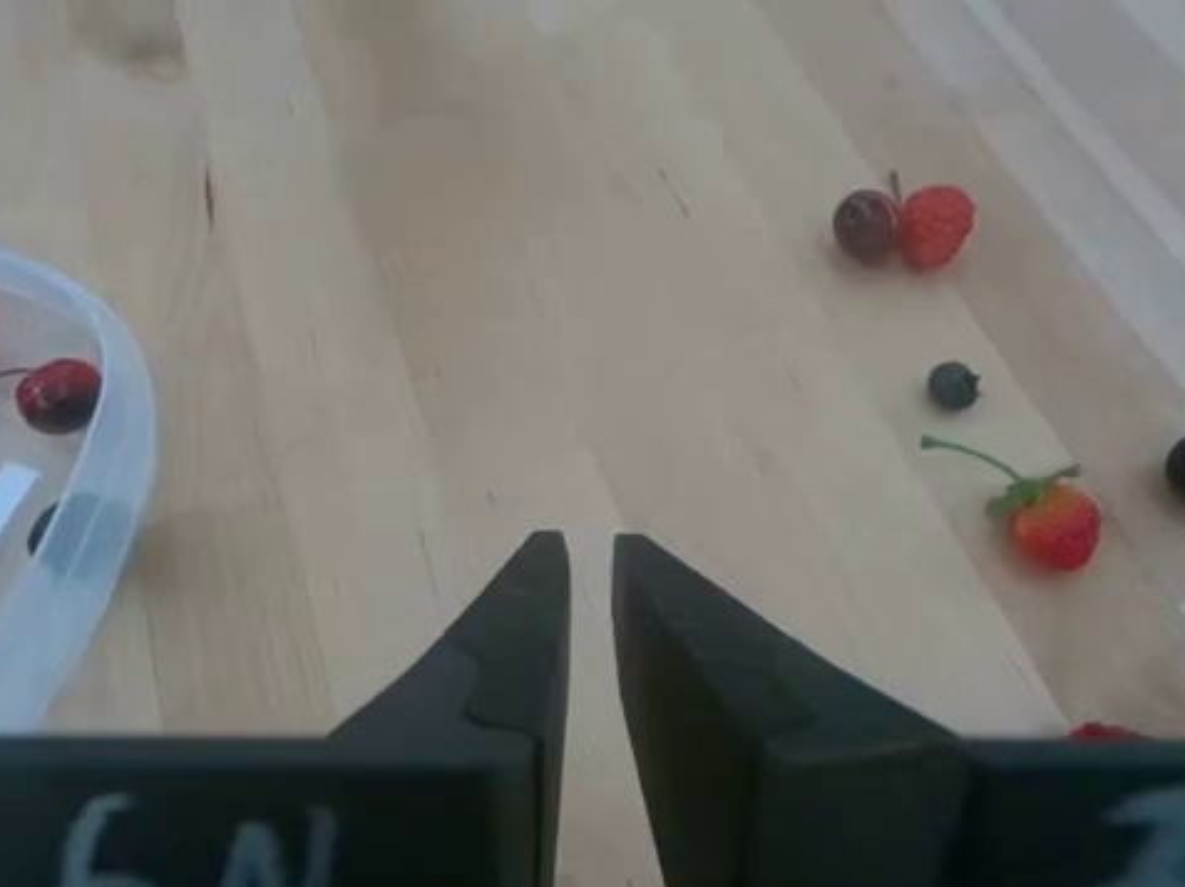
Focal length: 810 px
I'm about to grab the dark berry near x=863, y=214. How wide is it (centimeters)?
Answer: Around 2cm.
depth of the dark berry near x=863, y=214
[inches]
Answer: Around 11in.
